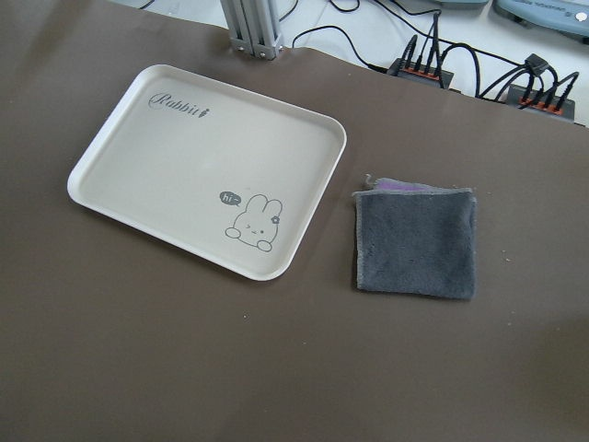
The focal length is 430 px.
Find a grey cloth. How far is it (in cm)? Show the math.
Pixel: (414, 232)
Edges: (357, 238), (474, 238)
Size in the image = 474 - 357 = 117 px
Real size ≈ 12.3 cm
Depth = focal length × real size / size in the image = 430 × 12.3 / 117 = 45.2 cm
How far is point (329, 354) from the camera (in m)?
0.438
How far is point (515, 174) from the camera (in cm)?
48.8
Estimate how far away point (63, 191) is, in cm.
54.5
